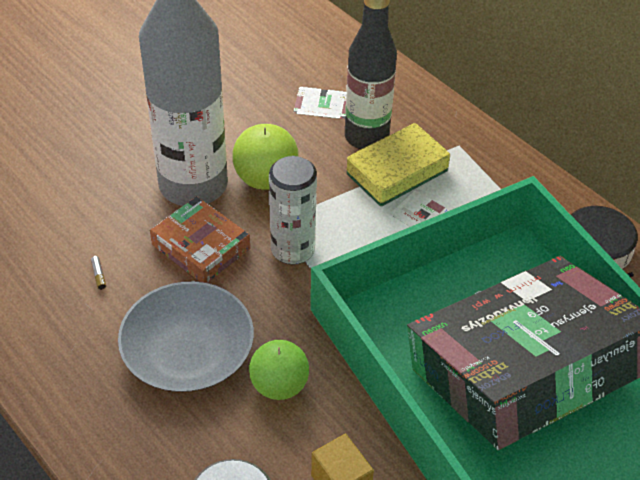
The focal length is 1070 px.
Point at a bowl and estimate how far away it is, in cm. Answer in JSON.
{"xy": [185, 336], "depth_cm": 119.8}
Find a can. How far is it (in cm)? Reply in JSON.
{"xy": [293, 209], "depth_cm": 119.5}
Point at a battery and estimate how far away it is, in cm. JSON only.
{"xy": [98, 273], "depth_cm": 124.6}
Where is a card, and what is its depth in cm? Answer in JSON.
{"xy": [320, 103], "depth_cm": 146.3}
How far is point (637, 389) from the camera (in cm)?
116.2
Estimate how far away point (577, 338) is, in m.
1.08
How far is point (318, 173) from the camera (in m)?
1.38
